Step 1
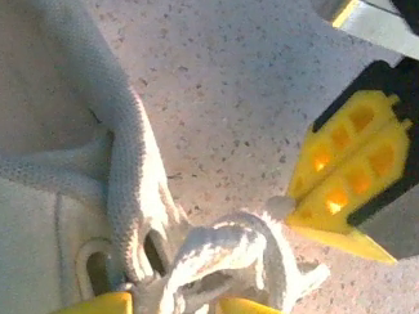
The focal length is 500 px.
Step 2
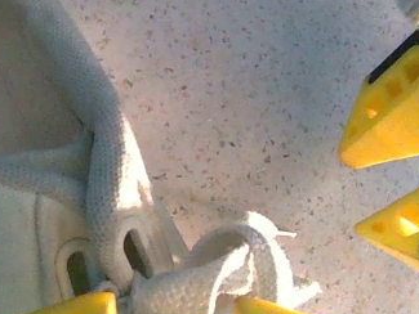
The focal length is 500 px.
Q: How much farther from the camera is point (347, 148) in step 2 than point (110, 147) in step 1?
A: 10.1 centimeters
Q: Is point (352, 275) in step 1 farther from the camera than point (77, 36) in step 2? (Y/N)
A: Y
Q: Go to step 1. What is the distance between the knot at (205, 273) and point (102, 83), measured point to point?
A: 5.4 centimeters
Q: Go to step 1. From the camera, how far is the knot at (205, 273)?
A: 10.8 centimeters
